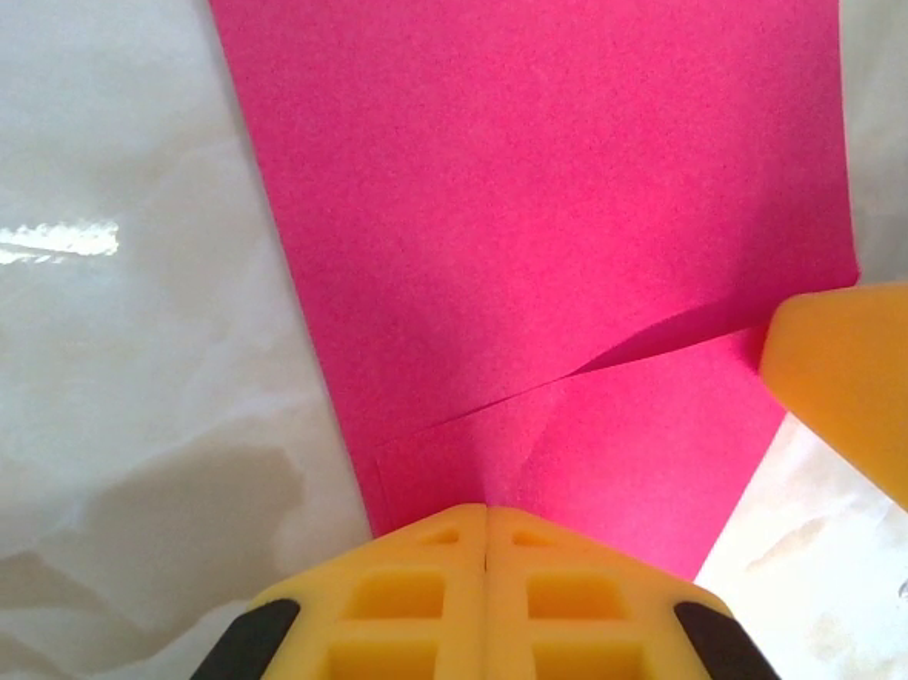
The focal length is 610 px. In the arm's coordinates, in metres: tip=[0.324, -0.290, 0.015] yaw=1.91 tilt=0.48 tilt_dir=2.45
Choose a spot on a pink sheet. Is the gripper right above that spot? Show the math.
Pink sheet: at (551, 160)
Spot straight below the gripper: (483, 531)
Offset right in the picture ≈ 0.010 m
Offset up in the picture ≈ 0.057 m
Picture right, in the arm's axes = (cos(yaw), sin(yaw)) = (cos(1.91), sin(1.91)) = (-0.333, 0.943)
Picture up, in the arm's axes = (-sin(yaw), cos(yaw)) = (-0.943, -0.333)
Move = offset right · picture right + offset up · picture up = 0.010 · (-0.333, 0.943) + 0.057 · (-0.943, -0.333) = (-0.057, -0.010) m
Goal = tip + move = (0.324, -0.290) + (-0.057, -0.010) = (0.267, -0.300) m
Length of the move = √((-0.057)² + (-0.010)²) = 0.058 m
Lined up (within 0.02 m)? 0.058 ≥ 0.02, so no
